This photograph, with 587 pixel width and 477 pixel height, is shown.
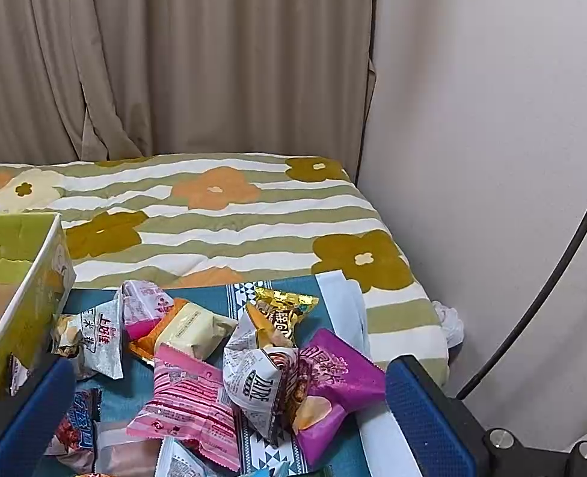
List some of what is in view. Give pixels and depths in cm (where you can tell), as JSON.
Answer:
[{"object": "striped flower quilt", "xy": [226, 216], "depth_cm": 101.4}, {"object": "pink striped bag", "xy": [190, 403], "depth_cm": 30.0}, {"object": "purple bag", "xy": [337, 385], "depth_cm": 32.1}, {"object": "white crumpled bag", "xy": [262, 385], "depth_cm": 29.8}, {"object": "black curved stand", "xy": [585, 222]}, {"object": "teal cloth", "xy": [346, 457], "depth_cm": 33.5}]

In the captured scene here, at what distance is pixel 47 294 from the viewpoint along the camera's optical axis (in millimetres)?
381

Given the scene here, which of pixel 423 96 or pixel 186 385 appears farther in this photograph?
pixel 423 96

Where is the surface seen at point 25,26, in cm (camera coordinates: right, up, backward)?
(-97.4, 85.0, -96.1)

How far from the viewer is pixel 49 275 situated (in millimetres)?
388

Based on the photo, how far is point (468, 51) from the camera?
79.8 cm

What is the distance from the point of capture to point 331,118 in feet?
4.955

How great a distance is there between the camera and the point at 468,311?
879 millimetres

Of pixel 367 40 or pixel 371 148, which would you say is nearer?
pixel 367 40

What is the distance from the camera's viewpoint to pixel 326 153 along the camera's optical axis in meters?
1.591

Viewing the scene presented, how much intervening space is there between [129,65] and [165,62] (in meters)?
0.141

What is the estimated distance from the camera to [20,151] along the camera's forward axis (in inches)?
49.87

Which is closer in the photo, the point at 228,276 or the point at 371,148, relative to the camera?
the point at 228,276

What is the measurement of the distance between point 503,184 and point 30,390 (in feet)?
2.959

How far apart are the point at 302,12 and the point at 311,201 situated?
30.51 inches

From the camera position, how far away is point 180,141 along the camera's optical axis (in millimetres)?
1427

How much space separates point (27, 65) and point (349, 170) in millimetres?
1467

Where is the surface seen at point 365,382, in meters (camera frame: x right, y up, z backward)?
(0.072, -0.134, -0.327)
